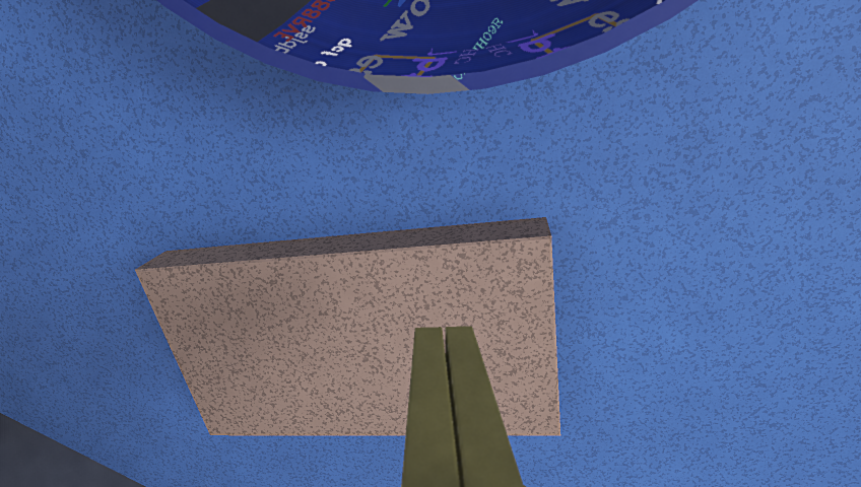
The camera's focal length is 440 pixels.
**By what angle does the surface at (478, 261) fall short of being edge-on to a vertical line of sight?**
Approx. 90 deg

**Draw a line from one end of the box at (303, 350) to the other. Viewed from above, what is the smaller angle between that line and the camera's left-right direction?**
Approx. 9 deg

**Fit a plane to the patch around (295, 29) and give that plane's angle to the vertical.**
Approx. 34 deg

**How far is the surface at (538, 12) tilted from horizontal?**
Approx. 53 deg

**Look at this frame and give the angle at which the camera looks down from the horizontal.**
Approx. 65 deg

